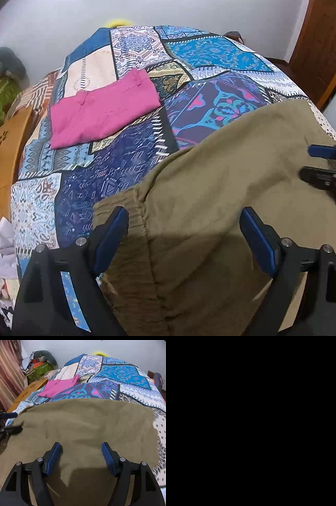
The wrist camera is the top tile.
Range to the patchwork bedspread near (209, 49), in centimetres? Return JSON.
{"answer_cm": 37.1}
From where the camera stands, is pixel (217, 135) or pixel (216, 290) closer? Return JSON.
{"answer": "pixel (216, 290)"}
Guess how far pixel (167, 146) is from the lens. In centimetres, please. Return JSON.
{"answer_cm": 18.0}
